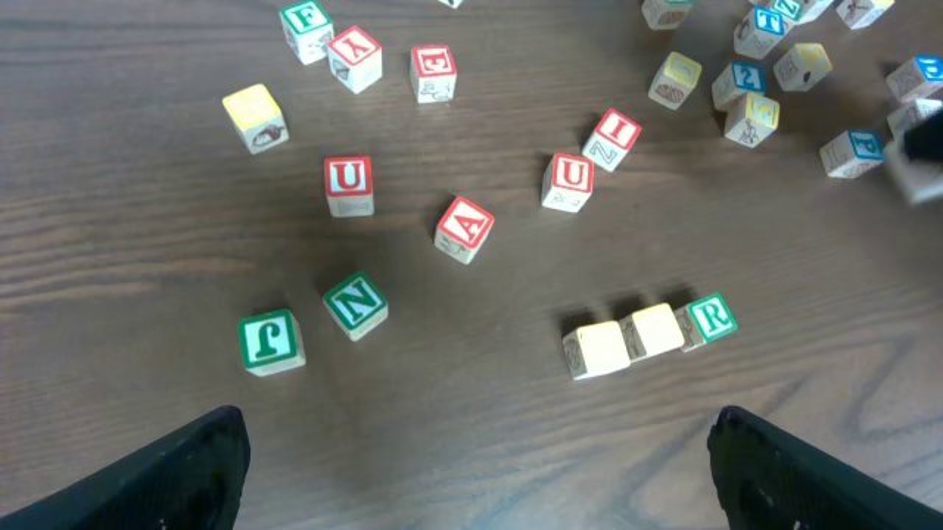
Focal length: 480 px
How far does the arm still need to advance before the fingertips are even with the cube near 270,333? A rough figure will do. 6in
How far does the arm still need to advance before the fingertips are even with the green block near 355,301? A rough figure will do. 7in
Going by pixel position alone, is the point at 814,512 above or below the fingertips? below
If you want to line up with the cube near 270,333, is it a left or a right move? left
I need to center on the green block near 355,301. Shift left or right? left
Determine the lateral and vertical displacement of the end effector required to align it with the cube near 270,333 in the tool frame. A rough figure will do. 5in left; 3in down
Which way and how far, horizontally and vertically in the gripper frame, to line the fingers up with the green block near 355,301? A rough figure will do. 3in left; 3in down
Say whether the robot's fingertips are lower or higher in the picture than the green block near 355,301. lower
